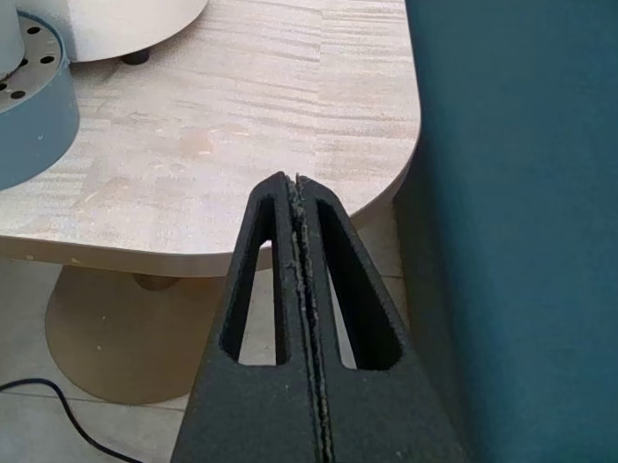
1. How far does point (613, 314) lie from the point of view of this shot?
673 millimetres.
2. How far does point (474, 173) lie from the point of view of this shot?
810 millimetres.
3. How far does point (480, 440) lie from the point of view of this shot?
595 millimetres.
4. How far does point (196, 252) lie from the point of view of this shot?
289 millimetres.
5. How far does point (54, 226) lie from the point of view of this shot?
290 millimetres.
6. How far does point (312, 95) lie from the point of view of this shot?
388 millimetres.
